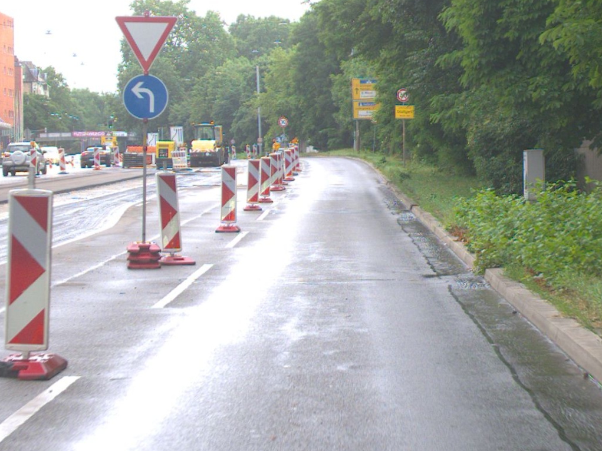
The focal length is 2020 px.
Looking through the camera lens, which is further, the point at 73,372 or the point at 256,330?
the point at 256,330

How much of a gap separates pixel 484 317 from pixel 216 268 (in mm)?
8046

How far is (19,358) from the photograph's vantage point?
13.8 m

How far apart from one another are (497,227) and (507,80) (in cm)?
1137

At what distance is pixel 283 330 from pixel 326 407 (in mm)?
4992

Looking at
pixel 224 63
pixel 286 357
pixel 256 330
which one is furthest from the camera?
pixel 224 63

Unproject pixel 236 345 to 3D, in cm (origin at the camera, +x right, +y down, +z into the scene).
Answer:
(-50, 92, 1557)

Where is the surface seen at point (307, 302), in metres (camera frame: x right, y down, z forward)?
(0.07, 0.76, 20.03)

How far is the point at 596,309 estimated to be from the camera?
16544mm

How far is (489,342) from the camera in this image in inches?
634

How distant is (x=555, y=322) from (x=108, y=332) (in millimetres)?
3835

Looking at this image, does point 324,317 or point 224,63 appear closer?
point 324,317

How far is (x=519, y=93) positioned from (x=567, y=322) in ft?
85.0

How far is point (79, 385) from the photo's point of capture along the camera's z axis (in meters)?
13.1

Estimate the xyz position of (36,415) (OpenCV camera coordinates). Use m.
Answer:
(-1.51, 1.08, 11.63)

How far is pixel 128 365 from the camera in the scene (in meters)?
13.9

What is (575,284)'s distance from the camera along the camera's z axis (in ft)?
64.7

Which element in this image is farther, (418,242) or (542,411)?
(418,242)

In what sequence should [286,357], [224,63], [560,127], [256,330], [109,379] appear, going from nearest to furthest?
[109,379] < [286,357] < [256,330] < [224,63] < [560,127]

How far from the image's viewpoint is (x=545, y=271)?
870 inches

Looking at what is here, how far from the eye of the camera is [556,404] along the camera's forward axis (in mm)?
12231

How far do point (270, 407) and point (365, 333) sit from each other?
4.90m

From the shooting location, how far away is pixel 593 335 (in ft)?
50.5
